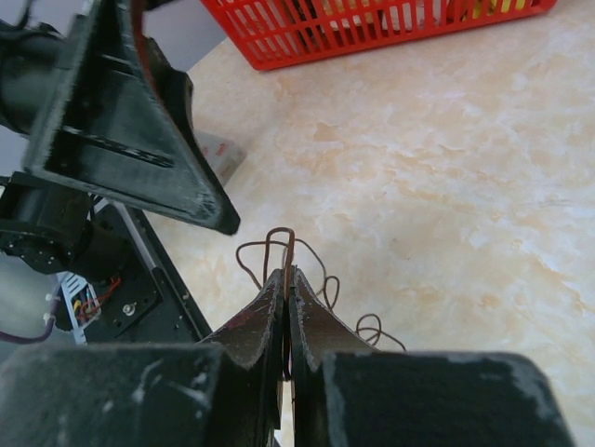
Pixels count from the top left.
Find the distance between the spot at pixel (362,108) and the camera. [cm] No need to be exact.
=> 44
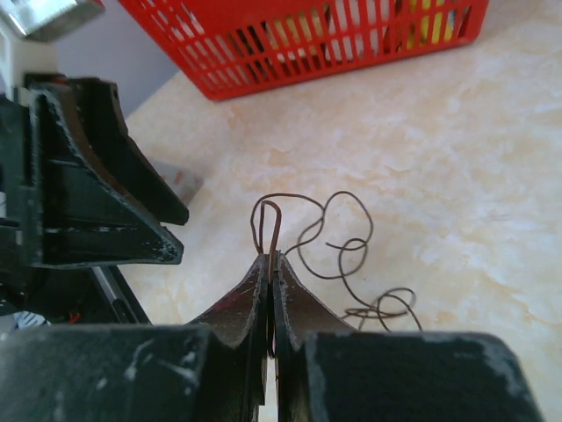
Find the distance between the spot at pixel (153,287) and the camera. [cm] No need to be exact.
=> 41
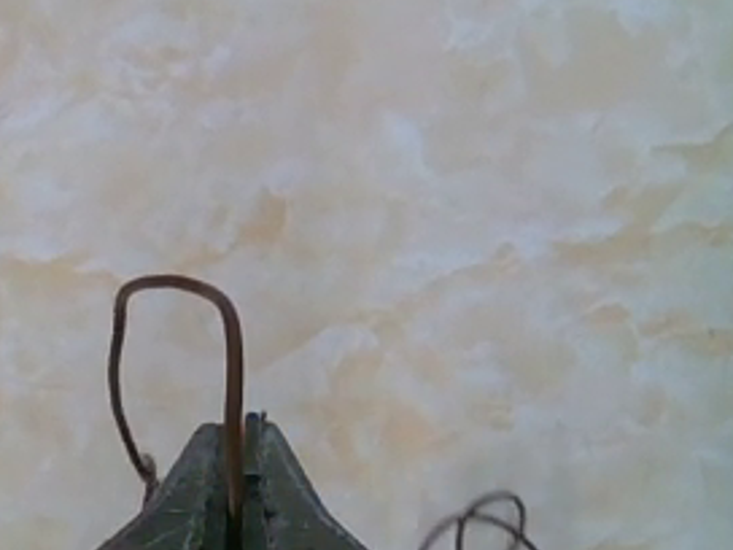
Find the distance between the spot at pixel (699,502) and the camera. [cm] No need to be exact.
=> 30
